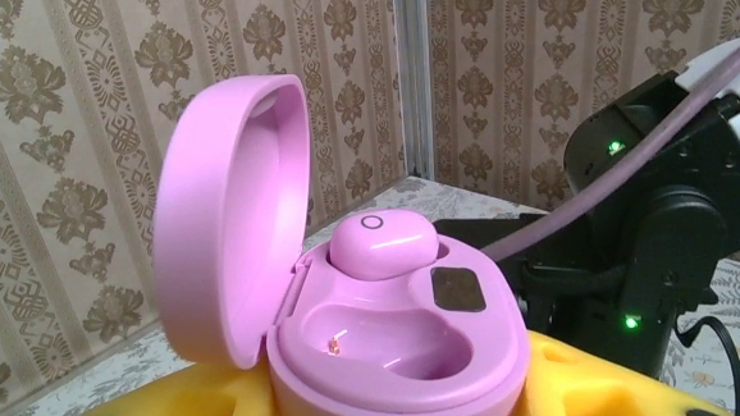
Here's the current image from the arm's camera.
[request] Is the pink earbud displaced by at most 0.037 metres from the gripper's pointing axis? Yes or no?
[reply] yes
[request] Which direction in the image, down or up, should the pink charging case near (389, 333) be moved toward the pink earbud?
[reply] up
